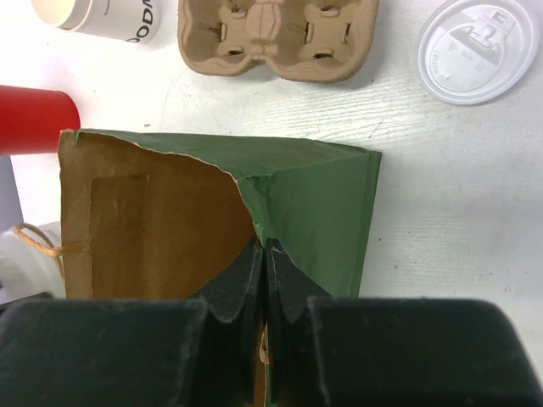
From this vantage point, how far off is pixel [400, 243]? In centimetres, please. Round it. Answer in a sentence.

The depth of pixel [400, 243] is 36 cm.

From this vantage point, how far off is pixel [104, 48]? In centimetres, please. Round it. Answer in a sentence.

The depth of pixel [104, 48] is 50 cm.

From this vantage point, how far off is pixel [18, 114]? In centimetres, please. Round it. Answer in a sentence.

The depth of pixel [18, 114] is 47 cm.

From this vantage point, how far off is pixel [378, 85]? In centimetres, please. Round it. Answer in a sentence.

The depth of pixel [378, 85] is 34 cm.

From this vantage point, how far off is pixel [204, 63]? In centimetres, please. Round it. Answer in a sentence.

The depth of pixel [204, 63] is 36 cm.

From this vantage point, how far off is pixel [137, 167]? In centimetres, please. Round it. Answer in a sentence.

The depth of pixel [137, 167] is 21 cm.

